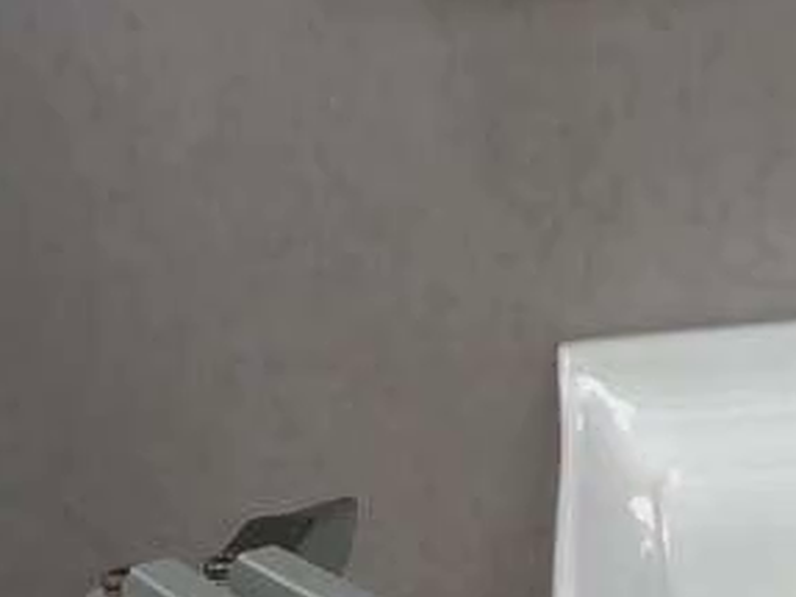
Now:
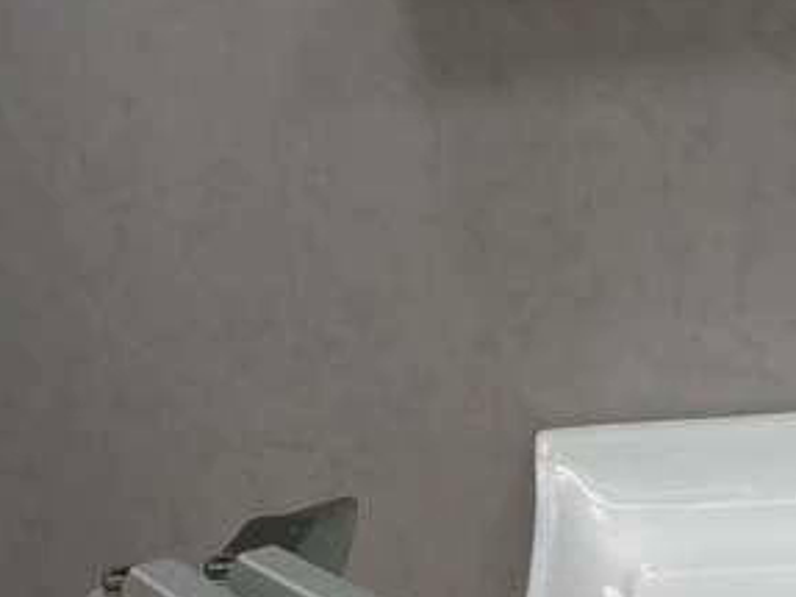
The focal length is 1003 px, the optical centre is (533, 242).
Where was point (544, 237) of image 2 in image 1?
[562, 149]
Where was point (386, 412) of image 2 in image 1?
[406, 331]
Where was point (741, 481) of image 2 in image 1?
[764, 389]
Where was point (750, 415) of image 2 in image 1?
[771, 324]
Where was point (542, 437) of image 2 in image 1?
[564, 349]
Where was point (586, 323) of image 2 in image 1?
[605, 235]
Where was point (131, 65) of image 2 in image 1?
out of view
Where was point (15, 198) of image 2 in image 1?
[24, 125]
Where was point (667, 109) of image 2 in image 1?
[683, 14]
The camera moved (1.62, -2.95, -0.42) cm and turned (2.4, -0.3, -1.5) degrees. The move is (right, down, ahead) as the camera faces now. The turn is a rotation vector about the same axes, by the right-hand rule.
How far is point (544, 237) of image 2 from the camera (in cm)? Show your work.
In image 1: (562, 149)
Lens distortion: small
With the camera's turn undone = (562, 149) rotated by (-2.4, 0.3, 1.5) degrees = (569, 192)
Shift in y = 192 - 237 = -45 px
Pixels from centre = 192 - 242 = -50 px
Depth = (focal length * move down - pixels from centre * move ahead) / shift = (1003 * (-2.95) - (-50) * (-0.42)) / (-45) = (-2958.85 - 21) / (-45) = -2979.85 / (-45) = 66.2 cm
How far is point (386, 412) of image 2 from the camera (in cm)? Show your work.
In image 1: (406, 331)
Lens distortion: small
With the camera's turn undone = (406, 331) rotated by (-2.4, 0.3, 1.5) degrees = (408, 370)
Shift in y = 370 - 412 = -42 px
Pixels from centre = 370 - 242 = 128 px
Depth = (focal length * move down - pixels from centre * move ahead) / shift = (1003 * (-2.95) - 128 * (-0.42)) / (-42) = (-2958.85 - (-53.76)) / (-42) = -2905.09 / (-42) = 69.2 cm
